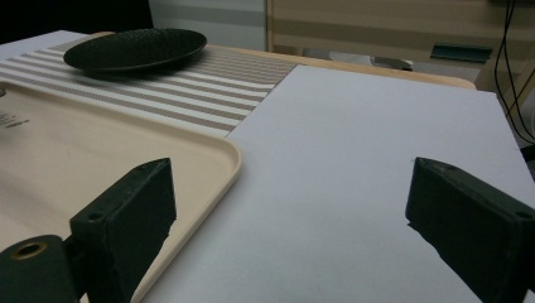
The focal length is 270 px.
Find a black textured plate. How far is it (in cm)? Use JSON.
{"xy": [140, 48], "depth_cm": 45.4}
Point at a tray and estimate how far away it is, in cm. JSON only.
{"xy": [73, 143], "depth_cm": 25.0}
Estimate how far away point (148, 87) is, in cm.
35.0
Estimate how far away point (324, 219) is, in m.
0.182
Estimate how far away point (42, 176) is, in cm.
21.4
